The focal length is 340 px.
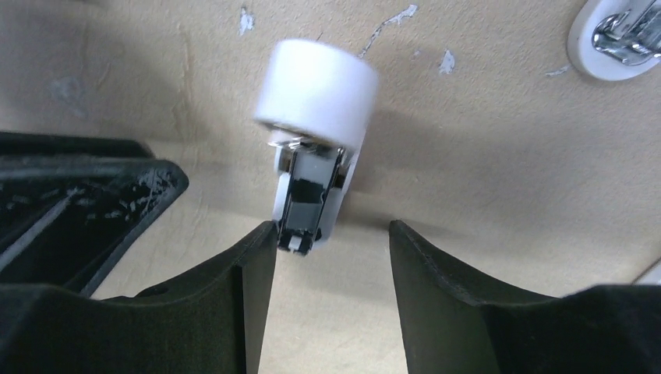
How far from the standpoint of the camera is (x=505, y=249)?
0.498 feet

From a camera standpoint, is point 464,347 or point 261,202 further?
point 261,202

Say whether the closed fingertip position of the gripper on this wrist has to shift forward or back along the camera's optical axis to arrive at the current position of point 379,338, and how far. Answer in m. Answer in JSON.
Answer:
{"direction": "forward", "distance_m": 0.044}

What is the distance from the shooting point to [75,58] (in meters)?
0.131

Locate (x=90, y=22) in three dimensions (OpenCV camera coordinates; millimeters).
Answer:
(-91, -63, 124)

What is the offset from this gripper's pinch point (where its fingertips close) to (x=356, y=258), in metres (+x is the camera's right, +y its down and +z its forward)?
(0.011, 0.017, 0.015)

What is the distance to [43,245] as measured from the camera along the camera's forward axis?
9.6 centimetres

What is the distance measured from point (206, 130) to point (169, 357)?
10.2 cm

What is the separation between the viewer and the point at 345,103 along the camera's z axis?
0.098 meters

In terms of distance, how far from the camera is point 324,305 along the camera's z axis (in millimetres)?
185

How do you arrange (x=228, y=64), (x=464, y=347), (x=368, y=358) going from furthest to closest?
1. (x=368, y=358)
2. (x=228, y=64)
3. (x=464, y=347)

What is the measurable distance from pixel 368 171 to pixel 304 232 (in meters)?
0.036

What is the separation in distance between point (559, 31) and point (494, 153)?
44 millimetres

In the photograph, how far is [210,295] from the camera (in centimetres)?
6.9

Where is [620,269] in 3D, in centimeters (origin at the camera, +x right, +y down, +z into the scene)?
(12.6, 3.4, 14.9)

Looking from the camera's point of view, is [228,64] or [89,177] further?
[228,64]

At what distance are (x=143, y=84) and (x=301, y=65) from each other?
0.078 m

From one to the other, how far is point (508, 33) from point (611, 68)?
0.032 meters

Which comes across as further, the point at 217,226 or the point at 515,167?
the point at 217,226

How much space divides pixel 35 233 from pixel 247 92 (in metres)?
0.079

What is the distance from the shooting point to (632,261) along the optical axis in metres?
0.146

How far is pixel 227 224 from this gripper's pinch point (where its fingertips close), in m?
0.054

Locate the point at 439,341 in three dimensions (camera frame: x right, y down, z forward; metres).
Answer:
(0.023, 0.033, 0.074)

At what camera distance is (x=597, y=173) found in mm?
128

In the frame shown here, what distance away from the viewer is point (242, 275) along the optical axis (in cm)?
8.8

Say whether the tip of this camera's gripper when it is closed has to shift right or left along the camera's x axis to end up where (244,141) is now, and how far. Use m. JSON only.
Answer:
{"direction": "left", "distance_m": 0.037}

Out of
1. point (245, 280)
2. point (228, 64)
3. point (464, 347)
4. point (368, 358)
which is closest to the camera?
point (464, 347)
